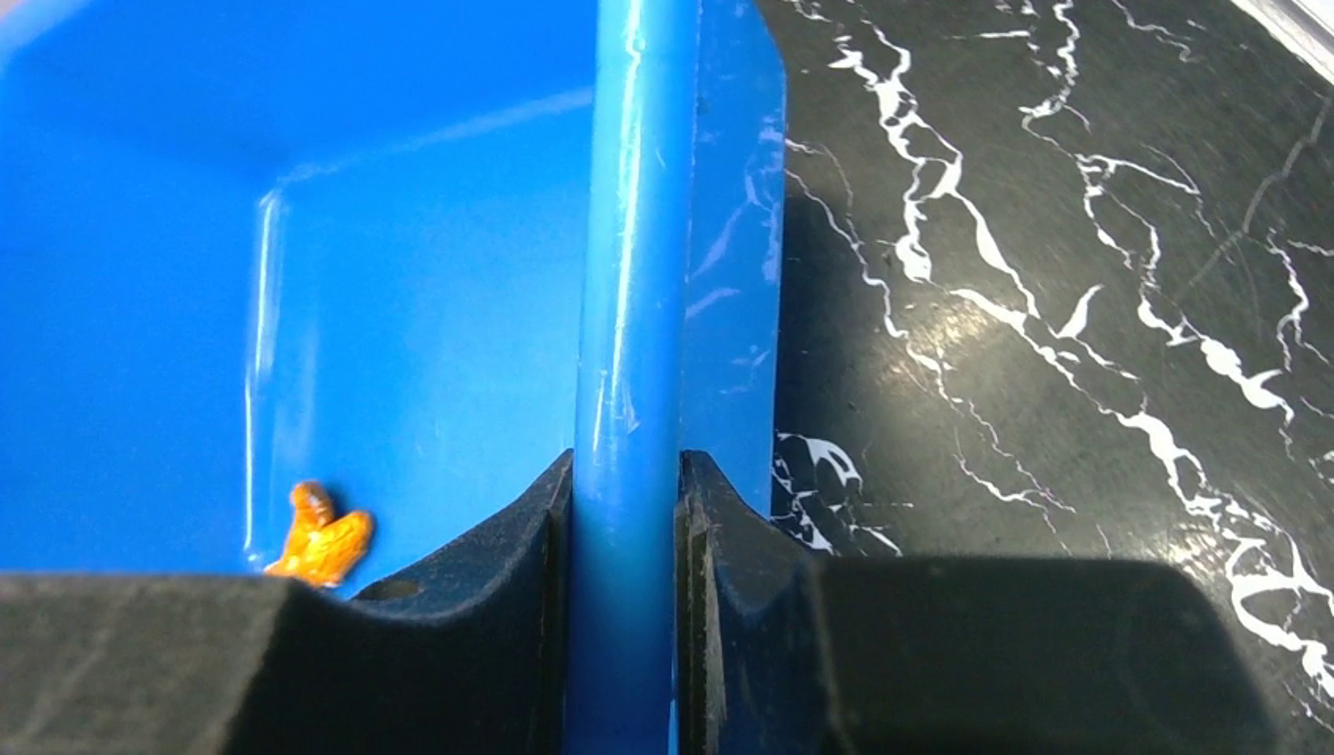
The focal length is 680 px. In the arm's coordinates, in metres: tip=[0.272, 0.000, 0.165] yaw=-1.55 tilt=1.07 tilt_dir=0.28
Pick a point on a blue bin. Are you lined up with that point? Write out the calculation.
Blue bin: at (316, 274)
Spot straight below the gripper: (791, 468)
Offset right in the picture ≈ -0.234 m
Offset up in the picture ≈ 0.101 m
Picture right, in the arm's axes = (cos(yaw), sin(yaw)) = (cos(-1.55), sin(-1.55)) = (0.021, -1.000)
Picture up, in the arm's axes = (-sin(yaw), cos(yaw)) = (1.000, 0.021)
Move = offset right * picture right + offset up * picture up = -0.234 * (0.021, -1.000) + 0.101 * (1.000, 0.021) = (0.096, 0.236) m
Target = tip + move = (0.272, 0.000) + (0.096, 0.236) = (0.368, 0.236) m
Length of the move = sqrt(0.096^2 + 0.236^2) = 0.255 m
Lined up (within 0.02 m)? 0.255 >= 0.02, so no
